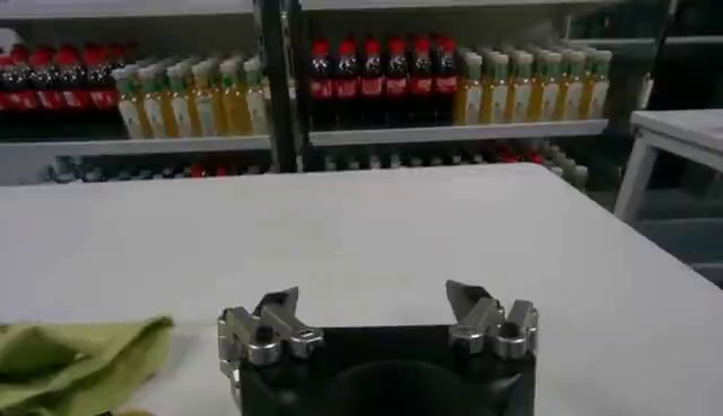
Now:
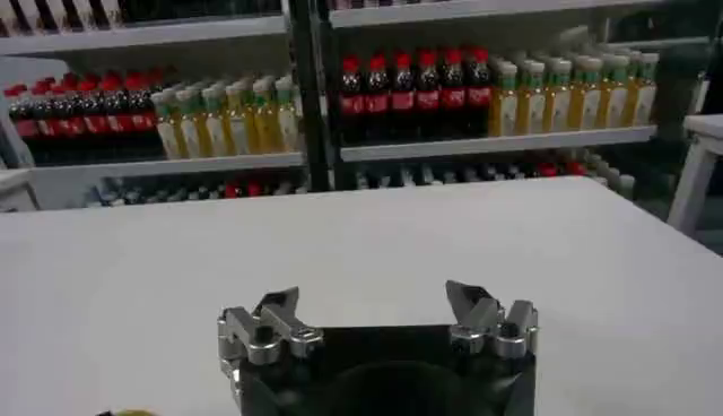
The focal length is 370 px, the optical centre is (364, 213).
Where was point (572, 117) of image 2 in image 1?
[532, 108]
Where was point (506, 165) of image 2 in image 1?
[471, 154]
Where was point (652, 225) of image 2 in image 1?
[590, 208]
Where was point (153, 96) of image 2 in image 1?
[113, 72]
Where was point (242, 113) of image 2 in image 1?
[209, 94]
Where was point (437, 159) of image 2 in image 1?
[404, 146]
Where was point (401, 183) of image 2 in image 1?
[369, 169]
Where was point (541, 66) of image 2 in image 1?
[505, 58]
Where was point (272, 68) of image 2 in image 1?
[241, 48]
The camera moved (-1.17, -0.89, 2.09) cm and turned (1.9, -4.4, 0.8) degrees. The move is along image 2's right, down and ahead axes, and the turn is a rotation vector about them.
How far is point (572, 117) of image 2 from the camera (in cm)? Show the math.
Match in image 1: (532, 108)
Lens distortion: small
With the camera's turn undone = (532, 108) rotated by (-1.9, 4.4, -0.8) degrees = (564, 115)
Parallax in x = 564 - 572 = -8 px, too small to triangulate
Estimated depth ~ 105.0 cm
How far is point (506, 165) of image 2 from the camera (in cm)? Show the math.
Match in image 1: (471, 154)
Lens distortion: small
With the camera's turn undone = (471, 154) rotated by (-1.9, 4.4, -0.8) degrees = (501, 163)
Parallax in x = 501 - 506 = -5 px, too small to triangulate
Estimated depth ~ 125.2 cm
